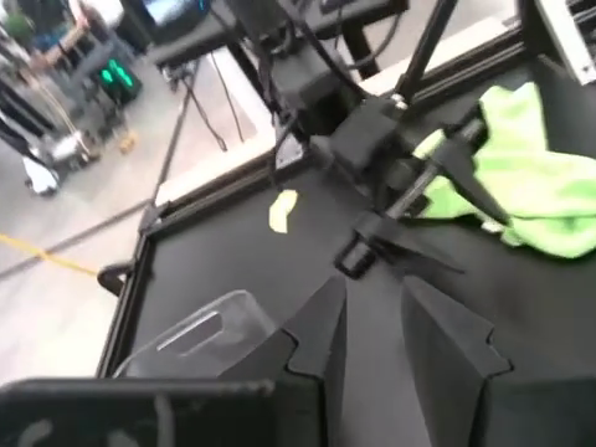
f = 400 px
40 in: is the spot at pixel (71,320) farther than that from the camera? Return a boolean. True
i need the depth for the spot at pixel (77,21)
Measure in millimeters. The camera is 4390 mm from the spot at pixel (77,21).
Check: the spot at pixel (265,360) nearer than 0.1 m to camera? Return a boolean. True
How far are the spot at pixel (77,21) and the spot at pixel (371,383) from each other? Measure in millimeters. roughly 5153 mm
